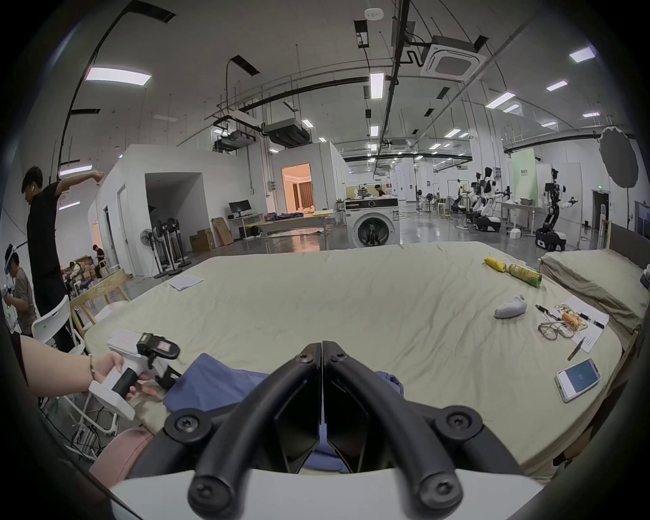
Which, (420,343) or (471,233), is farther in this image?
(471,233)

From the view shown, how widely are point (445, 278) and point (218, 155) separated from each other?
22.424ft

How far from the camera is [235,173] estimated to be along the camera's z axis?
583.7cm

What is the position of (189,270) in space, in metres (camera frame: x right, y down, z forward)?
(-0.905, 0.065, 1.080)

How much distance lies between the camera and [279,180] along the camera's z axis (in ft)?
22.539

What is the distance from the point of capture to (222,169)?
17.239 ft

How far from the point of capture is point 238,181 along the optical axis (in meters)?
6.056

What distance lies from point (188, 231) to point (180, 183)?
160.4 cm

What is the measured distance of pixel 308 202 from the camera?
23.518 feet

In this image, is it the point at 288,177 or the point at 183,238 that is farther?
the point at 288,177

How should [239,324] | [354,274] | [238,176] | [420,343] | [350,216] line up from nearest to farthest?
[420,343] → [239,324] → [354,274] → [350,216] → [238,176]

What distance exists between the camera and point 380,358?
1.150ft

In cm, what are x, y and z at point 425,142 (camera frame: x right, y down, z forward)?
(452.3, -536.7, 690.9)

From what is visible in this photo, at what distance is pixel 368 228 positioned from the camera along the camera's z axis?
88.56 inches

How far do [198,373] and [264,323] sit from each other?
0.767ft

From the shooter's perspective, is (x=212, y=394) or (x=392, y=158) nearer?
(x=212, y=394)

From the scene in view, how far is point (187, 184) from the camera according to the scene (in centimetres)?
467.9

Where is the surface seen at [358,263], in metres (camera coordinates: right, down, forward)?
(0.153, 0.012, 0.892)

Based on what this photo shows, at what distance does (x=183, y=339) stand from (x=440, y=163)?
9268 millimetres

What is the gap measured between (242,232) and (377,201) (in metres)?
5.222

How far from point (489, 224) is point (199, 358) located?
17.331 feet

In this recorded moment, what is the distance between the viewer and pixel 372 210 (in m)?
1.982

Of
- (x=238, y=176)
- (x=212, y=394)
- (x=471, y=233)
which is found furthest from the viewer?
(x=238, y=176)
